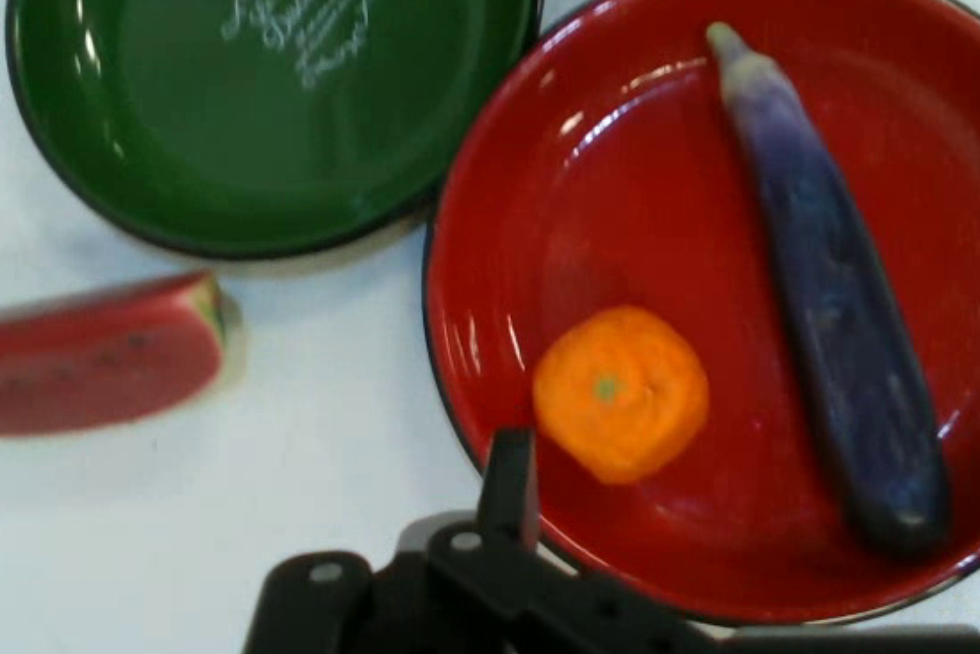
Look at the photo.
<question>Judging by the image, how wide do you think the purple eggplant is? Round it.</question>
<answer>Probably around 0.04 m.</answer>
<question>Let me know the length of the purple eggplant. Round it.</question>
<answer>Roughly 0.18 m.</answer>
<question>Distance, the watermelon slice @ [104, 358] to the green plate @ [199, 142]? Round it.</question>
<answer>~0.12 m</answer>
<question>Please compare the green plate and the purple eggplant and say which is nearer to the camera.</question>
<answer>Closer: the purple eggplant</answer>
